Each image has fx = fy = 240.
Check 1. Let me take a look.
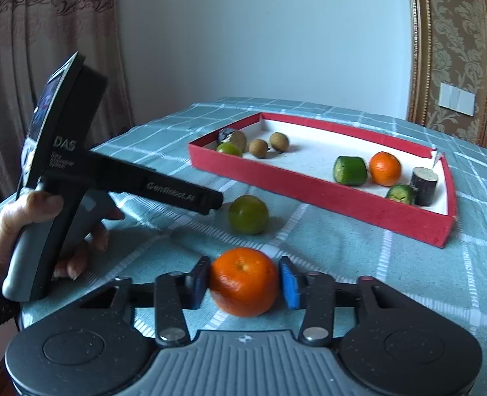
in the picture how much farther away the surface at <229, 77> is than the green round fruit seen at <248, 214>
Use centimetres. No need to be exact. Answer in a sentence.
The surface at <229, 77> is more remote from the camera than the green round fruit seen at <248, 214> by 72 cm.

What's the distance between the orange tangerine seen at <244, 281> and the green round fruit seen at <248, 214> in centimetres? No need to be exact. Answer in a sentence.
The green round fruit seen at <248, 214> lies at a distance from the orange tangerine seen at <244, 281> of about 7 cm.

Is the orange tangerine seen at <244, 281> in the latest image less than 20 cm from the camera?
yes

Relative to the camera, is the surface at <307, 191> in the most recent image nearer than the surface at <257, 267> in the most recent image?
no

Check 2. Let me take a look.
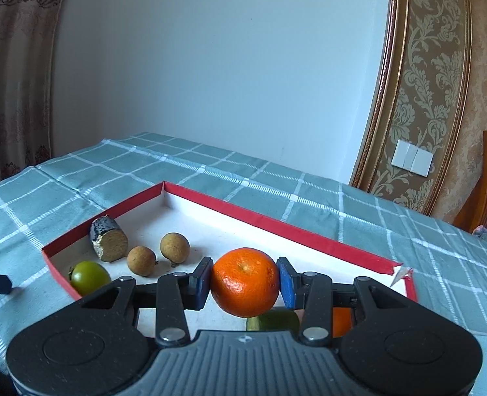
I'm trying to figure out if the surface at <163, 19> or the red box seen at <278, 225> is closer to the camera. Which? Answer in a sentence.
Of the surface at <163, 19> and the red box seen at <278, 225>, the lower depth value goes to the red box seen at <278, 225>.

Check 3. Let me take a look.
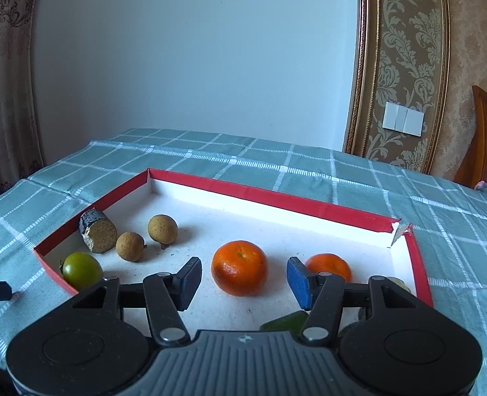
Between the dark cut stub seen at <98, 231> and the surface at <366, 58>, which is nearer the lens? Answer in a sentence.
Between the surface at <366, 58> and the dark cut stub seen at <98, 231>, the one closer to the camera is the dark cut stub seen at <98, 231>.

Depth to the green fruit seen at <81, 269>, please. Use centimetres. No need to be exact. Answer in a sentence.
Seen from the camera, the green fruit seen at <81, 269> lies at a depth of 15 cm.

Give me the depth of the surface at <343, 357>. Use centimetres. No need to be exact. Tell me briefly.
The surface at <343, 357> sits 4 cm from the camera.

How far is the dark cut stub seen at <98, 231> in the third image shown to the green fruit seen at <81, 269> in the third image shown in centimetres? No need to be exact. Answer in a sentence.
Taking depth into account, the dark cut stub seen at <98, 231> in the third image shown and the green fruit seen at <81, 269> in the third image shown are 5 cm apart.

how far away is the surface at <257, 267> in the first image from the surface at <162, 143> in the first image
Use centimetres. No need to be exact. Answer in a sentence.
The actual distance between the surface at <162, 143> in the first image and the surface at <257, 267> in the first image is close to 36 cm.

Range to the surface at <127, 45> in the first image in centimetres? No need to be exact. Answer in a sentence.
The range from the camera to the surface at <127, 45> in the first image is 90 cm.

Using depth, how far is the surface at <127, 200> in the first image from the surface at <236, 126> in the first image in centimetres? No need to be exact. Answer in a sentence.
The distance separating the surface at <127, 200> in the first image and the surface at <236, 126> in the first image is roughly 21 cm.

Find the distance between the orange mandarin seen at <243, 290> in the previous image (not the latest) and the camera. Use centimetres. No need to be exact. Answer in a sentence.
Measured from the camera, the orange mandarin seen at <243, 290> in the previous image (not the latest) is 11 cm away.

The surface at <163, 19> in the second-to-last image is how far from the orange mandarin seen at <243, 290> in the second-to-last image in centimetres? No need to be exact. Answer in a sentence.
Going straight from the orange mandarin seen at <243, 290> in the second-to-last image to the surface at <163, 19> in the second-to-last image covers 89 cm.

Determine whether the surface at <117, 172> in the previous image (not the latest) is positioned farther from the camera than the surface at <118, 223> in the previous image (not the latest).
yes

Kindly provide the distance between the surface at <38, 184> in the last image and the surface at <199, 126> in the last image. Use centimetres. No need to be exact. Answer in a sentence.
The surface at <38, 184> in the last image and the surface at <199, 126> in the last image sit about 57 cm from each other.

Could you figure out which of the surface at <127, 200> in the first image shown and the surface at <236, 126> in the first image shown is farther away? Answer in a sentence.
Between the surface at <236, 126> in the first image shown and the surface at <127, 200> in the first image shown, the one that lies farther from the camera is the surface at <236, 126> in the first image shown.

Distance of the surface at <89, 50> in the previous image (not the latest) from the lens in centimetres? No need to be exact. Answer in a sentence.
The surface at <89, 50> in the previous image (not the latest) sits 68 cm from the camera.

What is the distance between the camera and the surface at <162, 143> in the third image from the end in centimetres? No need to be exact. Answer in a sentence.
In camera coordinates, the surface at <162, 143> in the third image from the end has a depth of 43 cm.

